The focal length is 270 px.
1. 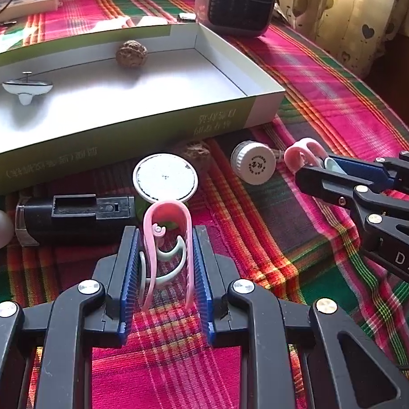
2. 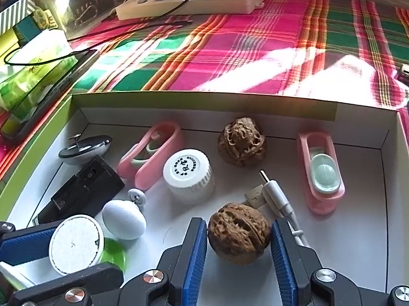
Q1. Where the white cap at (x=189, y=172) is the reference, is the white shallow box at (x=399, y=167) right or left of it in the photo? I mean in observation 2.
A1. Right.

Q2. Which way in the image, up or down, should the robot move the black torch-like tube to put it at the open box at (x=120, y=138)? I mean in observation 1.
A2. Up.

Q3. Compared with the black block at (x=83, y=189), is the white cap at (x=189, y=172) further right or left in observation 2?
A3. Right.

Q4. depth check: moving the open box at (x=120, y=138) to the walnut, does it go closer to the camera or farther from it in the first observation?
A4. Farther.

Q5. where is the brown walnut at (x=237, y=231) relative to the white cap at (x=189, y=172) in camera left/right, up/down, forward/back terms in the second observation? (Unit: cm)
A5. Right: 2.6 centimetres, down: 2.4 centimetres, back: 2.8 centimetres.

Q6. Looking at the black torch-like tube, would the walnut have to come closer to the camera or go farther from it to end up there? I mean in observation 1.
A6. Closer.

